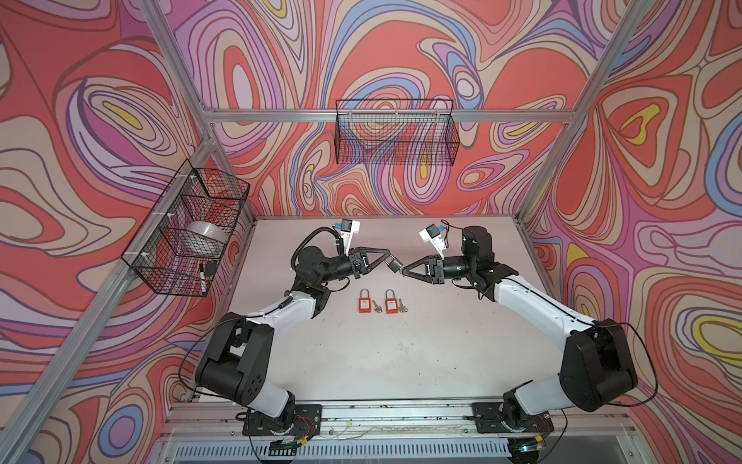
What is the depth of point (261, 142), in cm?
101.3
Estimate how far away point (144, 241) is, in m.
0.65
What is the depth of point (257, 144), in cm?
101.4
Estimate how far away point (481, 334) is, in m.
0.92
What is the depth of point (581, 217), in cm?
92.5
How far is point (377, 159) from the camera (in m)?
1.08
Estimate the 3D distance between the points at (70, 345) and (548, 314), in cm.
85.2
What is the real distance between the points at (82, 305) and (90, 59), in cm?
48.7
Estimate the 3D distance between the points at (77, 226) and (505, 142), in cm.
120.4
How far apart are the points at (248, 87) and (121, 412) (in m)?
0.90
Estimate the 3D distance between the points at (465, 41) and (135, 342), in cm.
115.7
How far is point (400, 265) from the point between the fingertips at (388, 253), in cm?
4.4
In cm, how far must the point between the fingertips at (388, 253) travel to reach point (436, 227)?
13.9
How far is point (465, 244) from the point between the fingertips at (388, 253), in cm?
19.0
